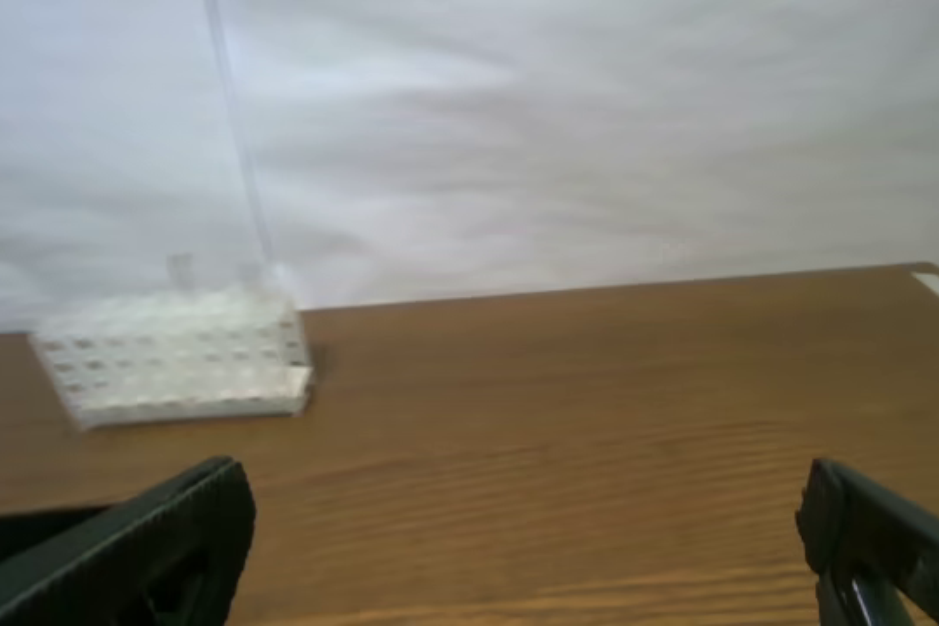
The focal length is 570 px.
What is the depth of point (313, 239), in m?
0.593
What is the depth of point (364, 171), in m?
0.566
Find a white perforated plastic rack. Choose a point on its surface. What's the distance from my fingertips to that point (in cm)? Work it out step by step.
Where the fingertips would meet: pixel (530, 487), depth ≈ 9.8 cm
White perforated plastic rack: pixel (181, 355), depth ≈ 43.2 cm
Ahead = object depth - fingertip depth = 43.2 - 9.8 = 33.4 cm
Right of the fingertips ≈ -26.5 cm
Down from the fingertips ≈ -0.1 cm
Distance = √(ahead² + right² + down²) = √(33.4² + (-26.5)² + (-0.1)²) = 42.6 cm
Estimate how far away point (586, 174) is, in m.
0.590
